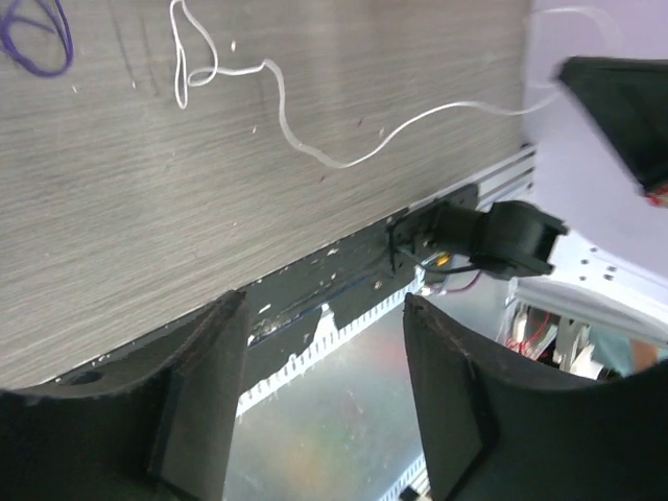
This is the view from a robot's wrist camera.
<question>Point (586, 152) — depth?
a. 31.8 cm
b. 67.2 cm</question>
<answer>b. 67.2 cm</answer>
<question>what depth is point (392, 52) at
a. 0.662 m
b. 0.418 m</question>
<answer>b. 0.418 m</answer>
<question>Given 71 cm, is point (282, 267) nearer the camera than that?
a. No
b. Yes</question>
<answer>b. Yes</answer>
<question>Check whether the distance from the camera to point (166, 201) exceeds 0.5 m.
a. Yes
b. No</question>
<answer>b. No</answer>
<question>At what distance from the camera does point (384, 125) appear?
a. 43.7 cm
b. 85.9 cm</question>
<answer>a. 43.7 cm</answer>
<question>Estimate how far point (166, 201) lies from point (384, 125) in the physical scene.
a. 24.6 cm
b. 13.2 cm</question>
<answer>a. 24.6 cm</answer>
